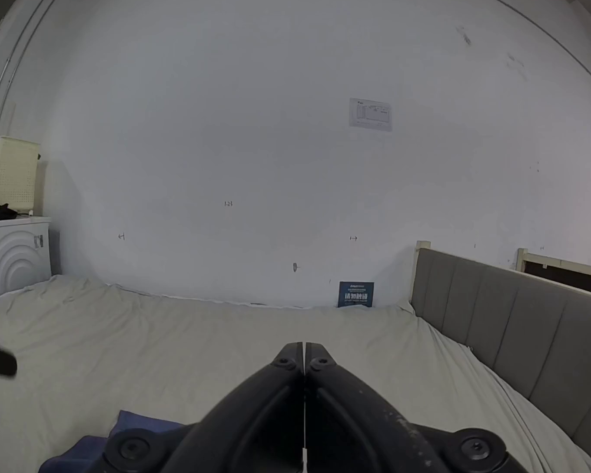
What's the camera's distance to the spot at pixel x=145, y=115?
The estimated depth of the spot at pixel x=145, y=115 from the camera is 1.105 m.
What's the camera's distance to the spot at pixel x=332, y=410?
The estimated depth of the spot at pixel x=332, y=410 from the camera is 0.064 m.
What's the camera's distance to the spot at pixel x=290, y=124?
The estimated depth of the spot at pixel x=290, y=124 from the camera is 1.117 m.
